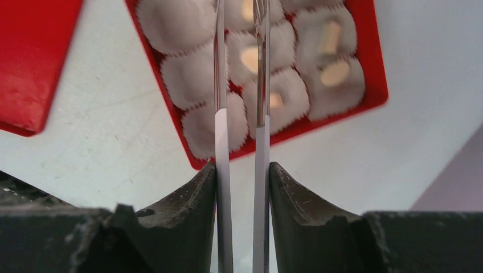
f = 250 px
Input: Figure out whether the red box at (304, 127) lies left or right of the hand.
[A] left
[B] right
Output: B
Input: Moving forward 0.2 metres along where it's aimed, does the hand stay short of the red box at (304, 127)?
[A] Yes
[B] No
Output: B
